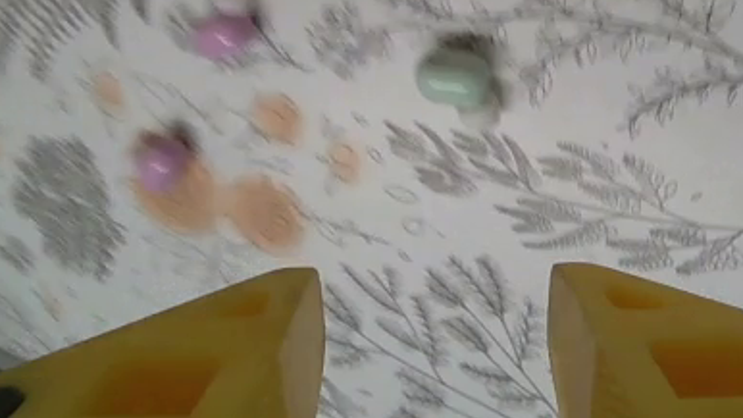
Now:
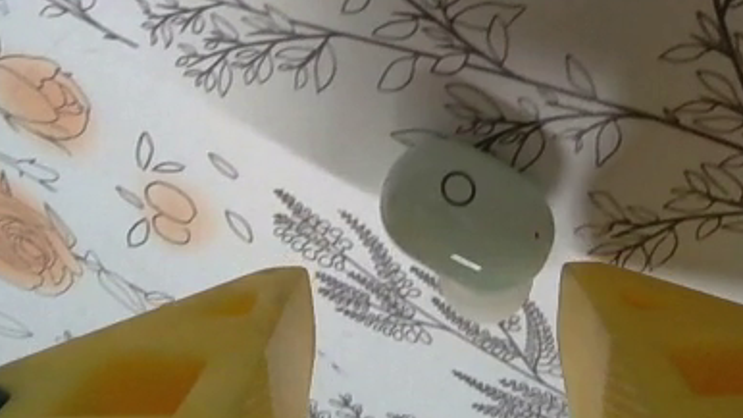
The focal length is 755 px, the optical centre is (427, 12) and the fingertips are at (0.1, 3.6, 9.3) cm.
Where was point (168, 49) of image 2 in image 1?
[328, 66]
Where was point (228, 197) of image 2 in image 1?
[366, 138]
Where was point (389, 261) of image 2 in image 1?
[443, 143]
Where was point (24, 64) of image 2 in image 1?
[270, 101]
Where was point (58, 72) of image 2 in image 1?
[285, 98]
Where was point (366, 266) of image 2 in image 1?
[435, 153]
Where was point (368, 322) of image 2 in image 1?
[446, 192]
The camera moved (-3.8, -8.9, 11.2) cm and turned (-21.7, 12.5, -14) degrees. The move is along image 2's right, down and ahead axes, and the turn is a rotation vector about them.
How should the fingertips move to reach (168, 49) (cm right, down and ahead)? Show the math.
In image 1: (328, 66)
Lens distortion: small
Corrected for the turn = (328, 66) rotated by (21.7, -12.5, 14) degrees = (168, -283)
Parallax in y = -283 - 49 = -332 px
Pixels from centre = -283 - 12 = -295 px
Depth = (focal length · move down - pixels from centre · move ahead) / parallax = (755 · (-8.9) - (-295) · 11.2) / (-332) = (-6719.5 - (-3304)) / (-332) = -3415.5 / (-332) = 10.3 cm
Right of the camera = (x - centre x) · depth / focal length = (168 - 427) · 10.3 / 755 = -3.5 cm
Down from the camera = (y - centre y) · depth / focal length = (49 - 12) · 10.3 / 755 = 0.5 cm
Offset = (right, down, depth) - fingertips = (-3.5, 0.5, 10.3) - (0.1, 3.6, 9.3) = (-3.6, -3.1, 1.0) cm
If I closed now, would that point be between the fingertips? no
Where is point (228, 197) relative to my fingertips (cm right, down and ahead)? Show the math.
In image 1: (366, 138)
Lens distortion: small
Corrected for the turn = (366, 138) rotated by (21.7, -12.5, 14) degrees = (198, -192)
Parallax in y = -192 - 197 = -389 px
Pixels from centre = -192 - 12 = -204 px
Depth = (focal length · move down - pixels from centre · move ahead) / parallax = (755 · (-8.9) - (-204) · 11.2) / (-389) = (-6719.5 - (-2284.8)) / (-389) = -4434.7 / (-389) = 11.4 cm
Right of the camera = (x - centre x) · depth / focal length = (228 - 427) · 11.4 / 755 = -3.0 cm
Down from the camera = (y - centre y) · depth / focal length = (197 - 12) · 11.4 / 755 = 2.8 cm
Offset = (right, down, depth) - fingertips = (-3.0, 2.8, 11.4) - (0.1, 3.6, 9.3) = (-3.1, -0.8, 2.1) cm
If I closed now, would that point be between the fingertips? no
